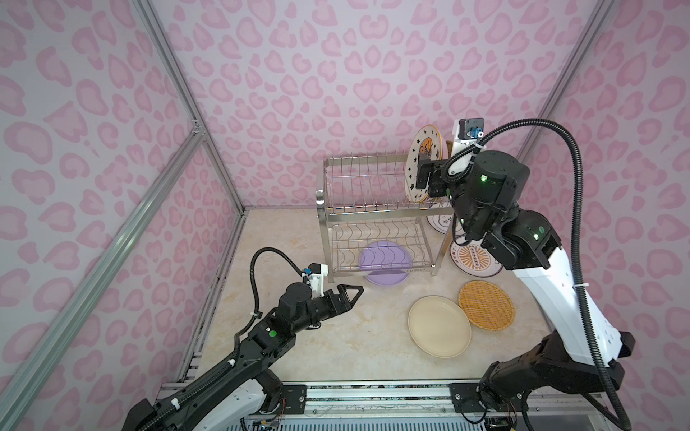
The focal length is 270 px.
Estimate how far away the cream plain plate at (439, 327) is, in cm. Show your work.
Real size ≈ 20.0 cm
Endpoints: (422, 351), (456, 303)
Size in the image = √((456 − 422)² + (351 − 303)²) = 59 px
Distance = focal length × real size ÷ size in the image = 270 × 20.0 ÷ 59 = 91.5 cm
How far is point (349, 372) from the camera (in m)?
0.80
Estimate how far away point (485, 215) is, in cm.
40.2
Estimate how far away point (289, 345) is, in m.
0.58
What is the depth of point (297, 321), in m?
0.61
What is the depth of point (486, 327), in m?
0.85
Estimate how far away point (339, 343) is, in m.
0.85
